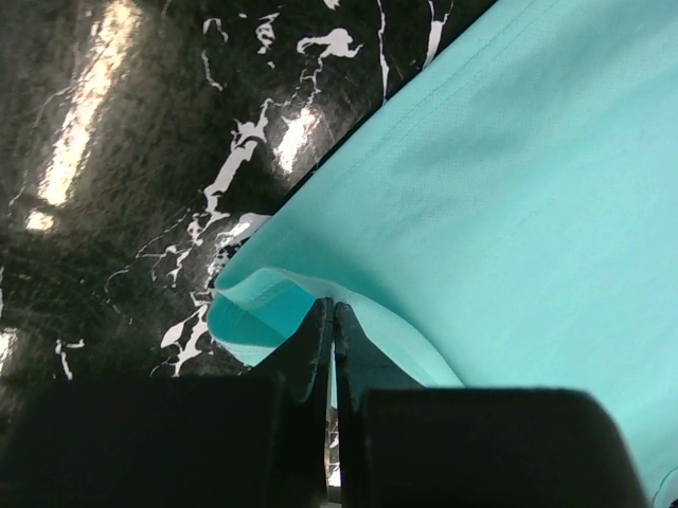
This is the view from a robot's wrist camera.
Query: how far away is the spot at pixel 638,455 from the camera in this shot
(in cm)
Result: approx. 38.9cm
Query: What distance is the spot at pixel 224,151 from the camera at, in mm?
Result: approx. 160mm
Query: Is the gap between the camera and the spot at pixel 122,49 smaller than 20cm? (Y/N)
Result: Y
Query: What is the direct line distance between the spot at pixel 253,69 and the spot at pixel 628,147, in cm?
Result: approx. 18.3cm
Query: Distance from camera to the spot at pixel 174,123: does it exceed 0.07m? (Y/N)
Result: Y
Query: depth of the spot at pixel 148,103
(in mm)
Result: approx. 145mm
